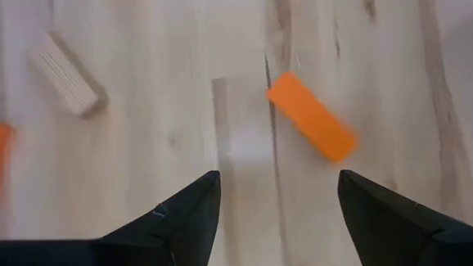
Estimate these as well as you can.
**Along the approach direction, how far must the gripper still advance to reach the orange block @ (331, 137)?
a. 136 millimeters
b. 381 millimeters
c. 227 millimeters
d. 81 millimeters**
d

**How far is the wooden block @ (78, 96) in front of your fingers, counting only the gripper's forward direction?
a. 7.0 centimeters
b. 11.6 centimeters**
b

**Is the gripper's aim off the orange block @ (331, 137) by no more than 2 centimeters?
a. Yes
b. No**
b

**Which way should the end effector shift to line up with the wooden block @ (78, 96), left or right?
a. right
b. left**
b

